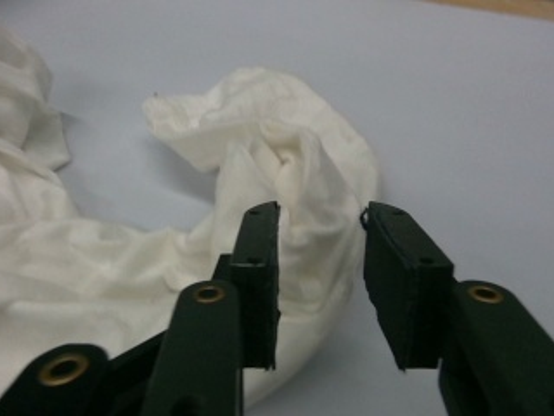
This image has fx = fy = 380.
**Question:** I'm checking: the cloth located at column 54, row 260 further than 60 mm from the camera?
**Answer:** Yes.

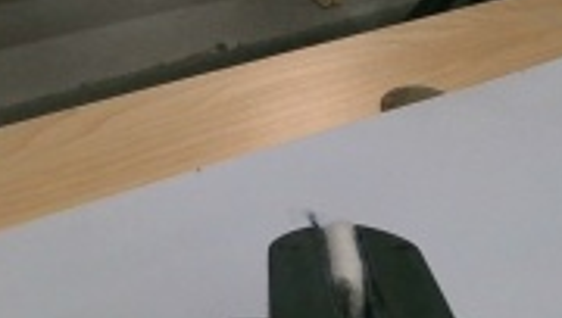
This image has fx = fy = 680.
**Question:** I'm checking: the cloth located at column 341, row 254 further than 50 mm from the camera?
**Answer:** Yes.

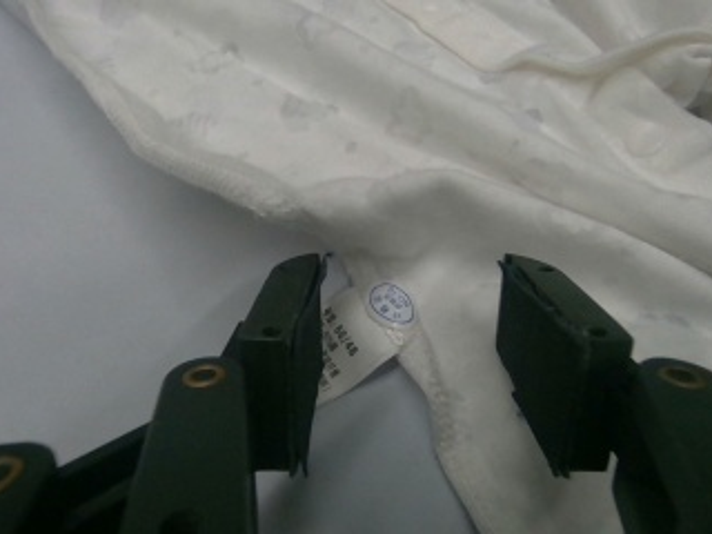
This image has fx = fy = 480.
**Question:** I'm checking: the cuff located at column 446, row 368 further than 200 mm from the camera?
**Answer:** No.

